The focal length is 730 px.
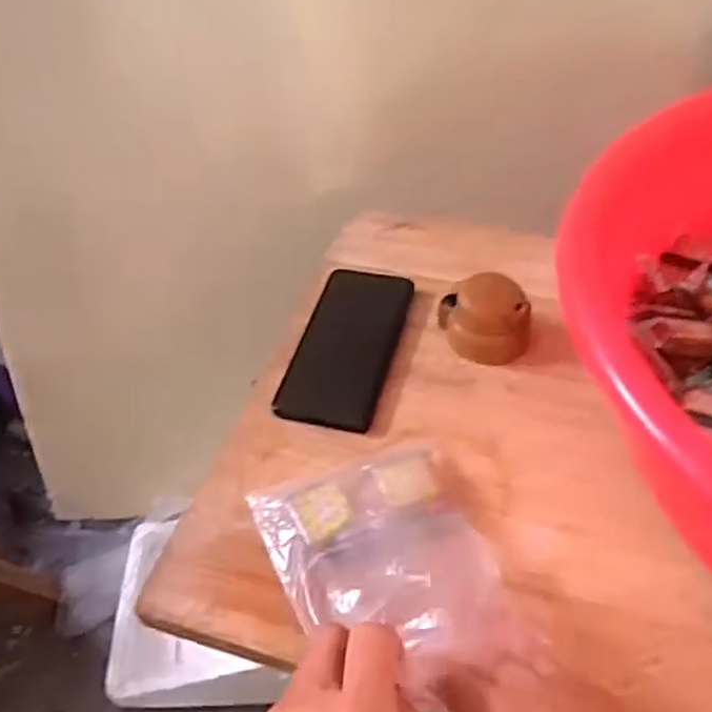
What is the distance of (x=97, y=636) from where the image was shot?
0.901 m

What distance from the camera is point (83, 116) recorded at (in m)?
0.875

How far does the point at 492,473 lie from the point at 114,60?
2.195ft

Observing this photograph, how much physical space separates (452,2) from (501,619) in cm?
61.0

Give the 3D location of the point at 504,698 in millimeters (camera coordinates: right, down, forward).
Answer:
(66, 152, 327)

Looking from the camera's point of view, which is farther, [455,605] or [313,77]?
[313,77]

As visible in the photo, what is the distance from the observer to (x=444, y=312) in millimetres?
593

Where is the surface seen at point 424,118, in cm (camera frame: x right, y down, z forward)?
(7.4, -25.8, 79.4)

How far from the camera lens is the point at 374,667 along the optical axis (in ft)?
1.012

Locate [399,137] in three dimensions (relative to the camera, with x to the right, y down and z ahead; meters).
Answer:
(0.047, -0.241, 0.804)

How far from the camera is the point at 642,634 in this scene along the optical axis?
0.433 meters

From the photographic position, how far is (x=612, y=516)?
0.468 meters

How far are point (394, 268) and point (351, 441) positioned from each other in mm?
188

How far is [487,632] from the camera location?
0.388 metres

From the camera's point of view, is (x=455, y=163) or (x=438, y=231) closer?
(x=438, y=231)

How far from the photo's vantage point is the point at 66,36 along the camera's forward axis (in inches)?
32.77

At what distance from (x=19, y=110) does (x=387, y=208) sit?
0.431 meters

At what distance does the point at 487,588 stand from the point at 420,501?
7.8 cm

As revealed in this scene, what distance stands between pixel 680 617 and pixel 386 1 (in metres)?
0.616

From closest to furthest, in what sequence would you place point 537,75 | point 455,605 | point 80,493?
point 455,605
point 537,75
point 80,493

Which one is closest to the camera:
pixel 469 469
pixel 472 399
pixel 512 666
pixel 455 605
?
pixel 512 666

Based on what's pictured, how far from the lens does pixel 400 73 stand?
2.529ft

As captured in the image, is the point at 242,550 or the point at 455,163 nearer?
the point at 242,550
